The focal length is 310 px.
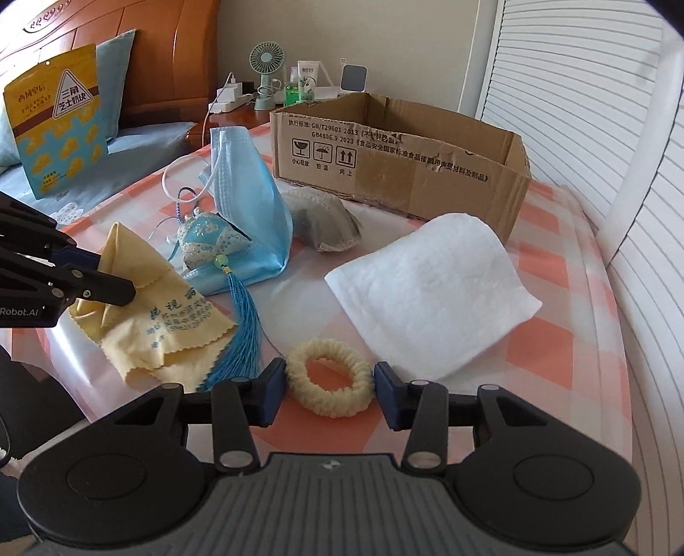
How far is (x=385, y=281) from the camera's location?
7.76 inches

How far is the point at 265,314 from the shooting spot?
19.6 centimetres

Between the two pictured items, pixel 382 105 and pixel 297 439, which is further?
pixel 382 105

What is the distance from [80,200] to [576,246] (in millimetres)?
824

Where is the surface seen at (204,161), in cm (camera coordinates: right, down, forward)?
(-16.4, -17.4, 37.0)

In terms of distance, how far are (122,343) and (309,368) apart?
0.11 meters

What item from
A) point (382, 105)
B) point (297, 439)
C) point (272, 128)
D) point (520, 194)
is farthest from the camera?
point (382, 105)

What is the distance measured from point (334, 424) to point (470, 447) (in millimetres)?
71

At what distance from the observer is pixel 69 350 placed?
0.16m

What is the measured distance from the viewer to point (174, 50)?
2.119 feet

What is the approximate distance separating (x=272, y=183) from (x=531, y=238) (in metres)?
0.27

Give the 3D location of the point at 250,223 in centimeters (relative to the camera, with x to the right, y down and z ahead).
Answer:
(-5.2, -4.5, 20.0)

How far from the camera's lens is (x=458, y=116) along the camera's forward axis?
15.75 inches

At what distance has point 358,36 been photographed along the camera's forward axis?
2.520ft

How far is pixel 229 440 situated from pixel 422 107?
505mm

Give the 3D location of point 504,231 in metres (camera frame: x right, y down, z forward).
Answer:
(0.154, -0.055, 0.248)

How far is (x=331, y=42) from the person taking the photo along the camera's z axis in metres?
0.79

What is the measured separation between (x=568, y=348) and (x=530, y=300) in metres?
0.06

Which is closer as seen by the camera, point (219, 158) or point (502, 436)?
point (502, 436)

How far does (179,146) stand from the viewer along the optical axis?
0.67m

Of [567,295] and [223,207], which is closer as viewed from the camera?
[223,207]

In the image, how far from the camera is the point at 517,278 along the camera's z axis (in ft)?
0.61

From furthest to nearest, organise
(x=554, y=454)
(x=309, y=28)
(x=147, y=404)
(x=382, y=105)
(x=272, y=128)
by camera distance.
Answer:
(x=309, y=28) > (x=382, y=105) > (x=272, y=128) > (x=147, y=404) > (x=554, y=454)
